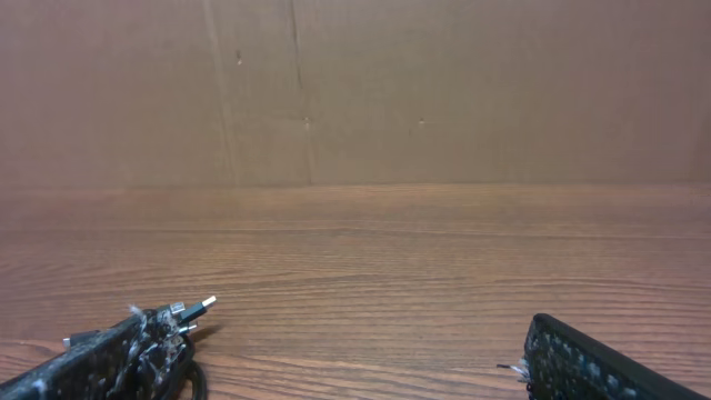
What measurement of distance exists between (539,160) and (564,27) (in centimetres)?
19.7

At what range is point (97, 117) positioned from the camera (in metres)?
0.663

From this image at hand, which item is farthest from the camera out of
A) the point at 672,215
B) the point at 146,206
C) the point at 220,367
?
the point at 146,206

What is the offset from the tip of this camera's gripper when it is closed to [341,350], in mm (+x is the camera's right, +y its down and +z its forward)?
(-9, 99, 222)

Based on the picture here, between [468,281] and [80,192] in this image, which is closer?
[468,281]

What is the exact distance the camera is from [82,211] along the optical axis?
62.3 centimetres

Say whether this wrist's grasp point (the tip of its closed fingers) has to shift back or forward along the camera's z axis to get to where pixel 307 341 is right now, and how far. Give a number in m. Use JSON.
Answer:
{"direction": "forward", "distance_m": 0.234}

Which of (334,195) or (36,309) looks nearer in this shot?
(36,309)

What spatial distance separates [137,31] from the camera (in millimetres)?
586

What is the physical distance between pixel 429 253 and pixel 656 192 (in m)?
0.387

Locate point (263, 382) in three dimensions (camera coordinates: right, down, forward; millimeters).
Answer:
(-72, 151, 293)

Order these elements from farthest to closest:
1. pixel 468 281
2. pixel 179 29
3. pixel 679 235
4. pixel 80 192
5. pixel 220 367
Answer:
pixel 80 192 → pixel 179 29 → pixel 679 235 → pixel 468 281 → pixel 220 367

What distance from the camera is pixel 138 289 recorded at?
1.359 ft

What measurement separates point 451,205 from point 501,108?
17.1cm

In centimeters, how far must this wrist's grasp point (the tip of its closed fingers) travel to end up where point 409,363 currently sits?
23.4

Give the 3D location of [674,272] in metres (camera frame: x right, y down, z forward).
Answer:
(0.339, 0.078, 0.376)

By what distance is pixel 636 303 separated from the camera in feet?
1.117

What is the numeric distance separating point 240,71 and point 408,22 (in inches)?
10.95

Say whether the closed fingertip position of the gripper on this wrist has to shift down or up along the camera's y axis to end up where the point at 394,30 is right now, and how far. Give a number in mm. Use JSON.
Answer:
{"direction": "up", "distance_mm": 284}

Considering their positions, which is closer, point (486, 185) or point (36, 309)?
point (36, 309)

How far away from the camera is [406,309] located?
0.356 metres

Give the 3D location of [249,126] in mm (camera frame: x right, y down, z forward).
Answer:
(-180, -126, 629)

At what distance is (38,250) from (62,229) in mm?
59

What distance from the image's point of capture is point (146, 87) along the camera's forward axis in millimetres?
626

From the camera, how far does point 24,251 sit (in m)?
0.513

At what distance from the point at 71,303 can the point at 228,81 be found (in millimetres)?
388

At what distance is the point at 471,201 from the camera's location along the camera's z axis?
1.824ft
